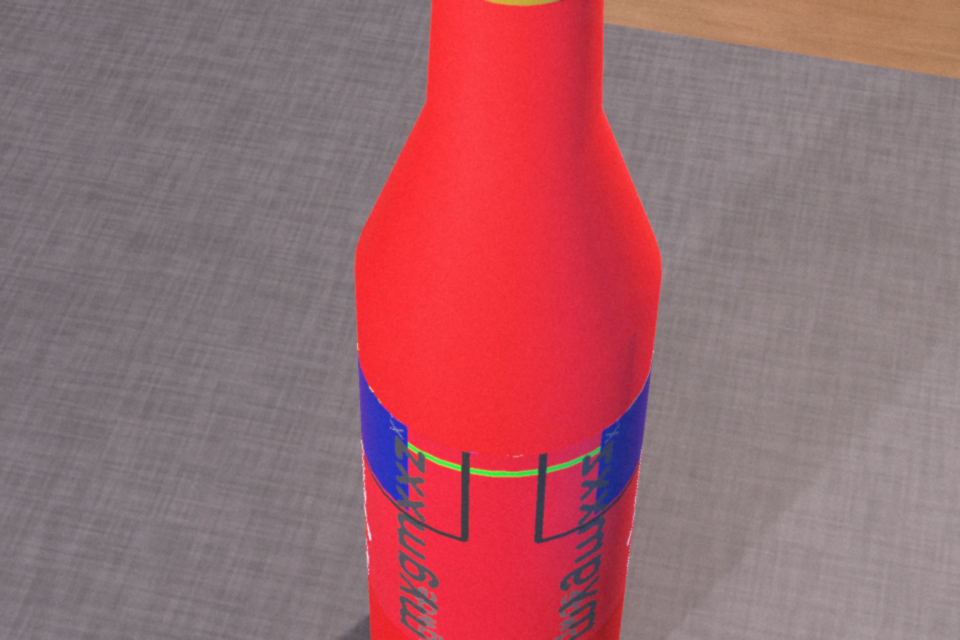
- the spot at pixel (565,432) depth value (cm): 39.6
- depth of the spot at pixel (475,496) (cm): 40.8
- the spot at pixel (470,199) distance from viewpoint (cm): 36.5
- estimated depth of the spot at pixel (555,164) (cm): 36.1
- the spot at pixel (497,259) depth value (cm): 36.9
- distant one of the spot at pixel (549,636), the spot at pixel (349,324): spot at pixel (349,324)
